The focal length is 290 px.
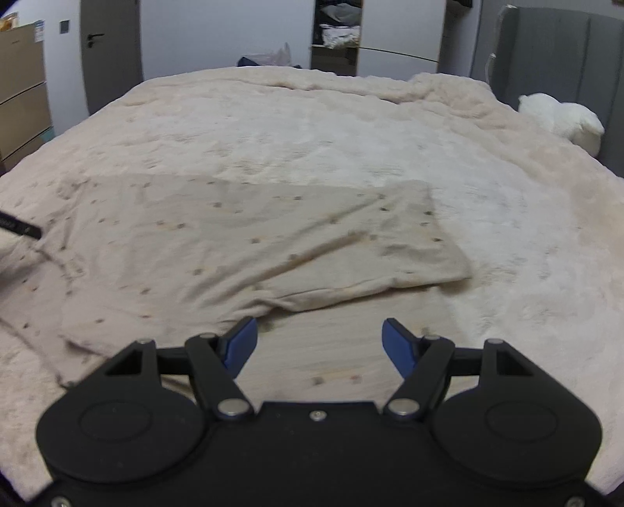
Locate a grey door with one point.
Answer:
[109, 50]

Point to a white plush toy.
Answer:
(557, 117)

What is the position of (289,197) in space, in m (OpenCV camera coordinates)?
(-0.045, -0.091, 0.401)

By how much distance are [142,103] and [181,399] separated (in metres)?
1.17

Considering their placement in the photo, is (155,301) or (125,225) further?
(125,225)

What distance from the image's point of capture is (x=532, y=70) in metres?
1.00

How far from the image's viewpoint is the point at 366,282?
28.8 cm

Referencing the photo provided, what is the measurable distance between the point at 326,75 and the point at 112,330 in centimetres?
122.4

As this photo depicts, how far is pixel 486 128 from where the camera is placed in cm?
83.6

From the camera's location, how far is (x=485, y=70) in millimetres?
1352

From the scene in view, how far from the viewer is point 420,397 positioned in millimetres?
61

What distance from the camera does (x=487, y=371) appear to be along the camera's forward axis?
0.231ft

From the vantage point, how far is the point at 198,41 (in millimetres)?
1626

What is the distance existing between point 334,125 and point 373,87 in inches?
21.57

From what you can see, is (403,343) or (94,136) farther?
(94,136)

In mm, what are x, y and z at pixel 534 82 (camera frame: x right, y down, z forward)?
(1169, -983, 1021)

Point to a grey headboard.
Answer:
[566, 59]

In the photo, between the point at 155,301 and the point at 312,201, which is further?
the point at 312,201

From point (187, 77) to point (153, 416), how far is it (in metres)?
1.47

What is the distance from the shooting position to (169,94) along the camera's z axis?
85.9 centimetres
